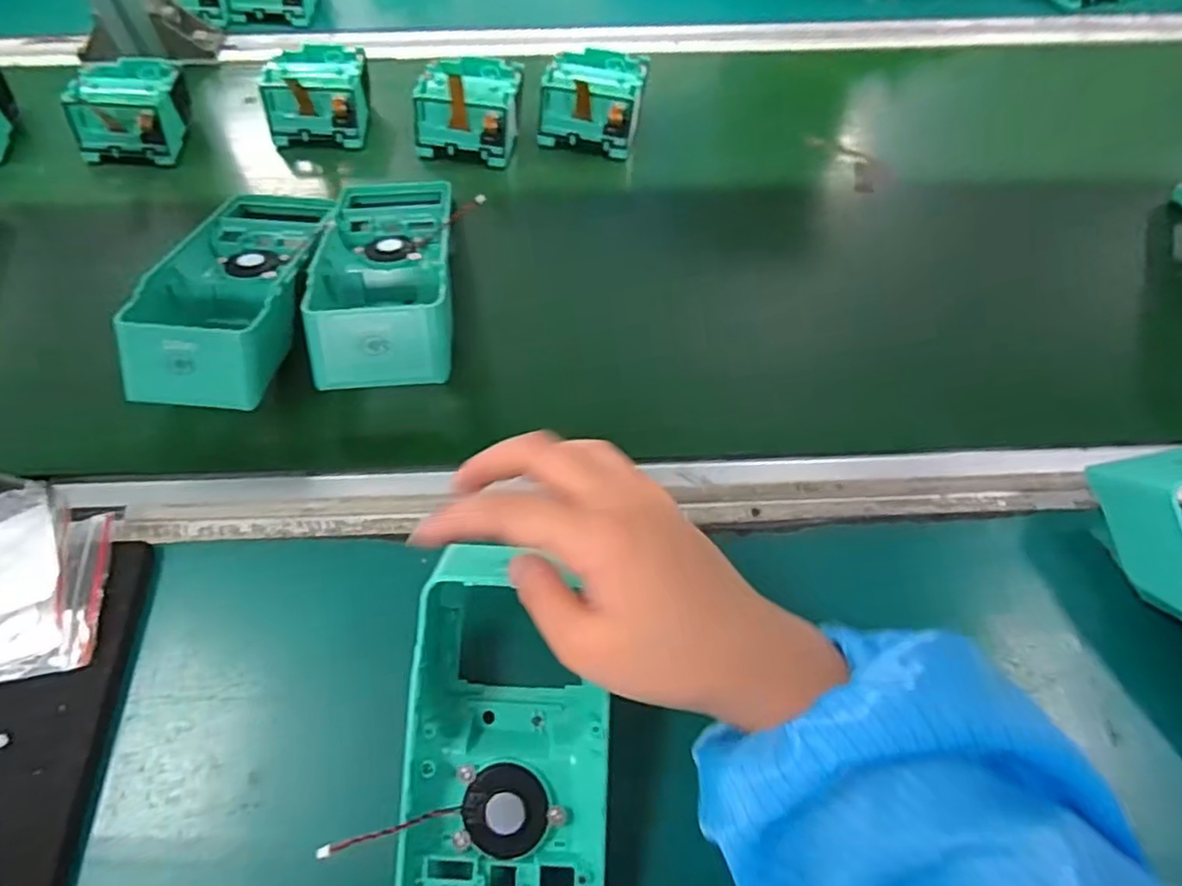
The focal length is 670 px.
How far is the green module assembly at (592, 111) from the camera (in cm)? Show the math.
Edge pixels: (599, 49), (582, 150)
Actual span: about 8.1 cm
Span in pixels = sqrt((599 - 582)^2 + (150 - 49)^2) = 102 px
Depth = focal length * actual span / span in pixels = 670 * 8.1 / 102 = 53.2 cm
